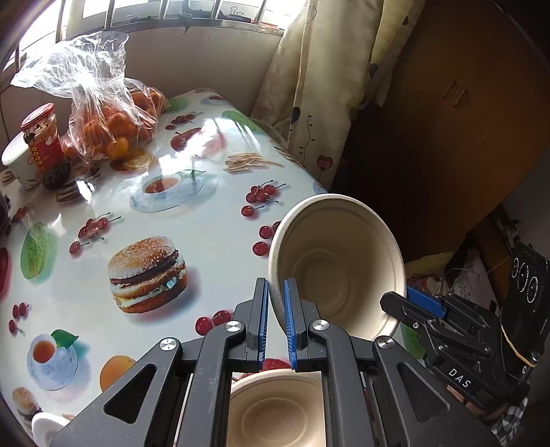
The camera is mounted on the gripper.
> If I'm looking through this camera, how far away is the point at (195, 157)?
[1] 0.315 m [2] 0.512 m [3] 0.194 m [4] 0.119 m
1
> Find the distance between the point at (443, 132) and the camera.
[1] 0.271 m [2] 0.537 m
2
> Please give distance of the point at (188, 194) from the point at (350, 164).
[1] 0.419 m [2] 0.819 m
2
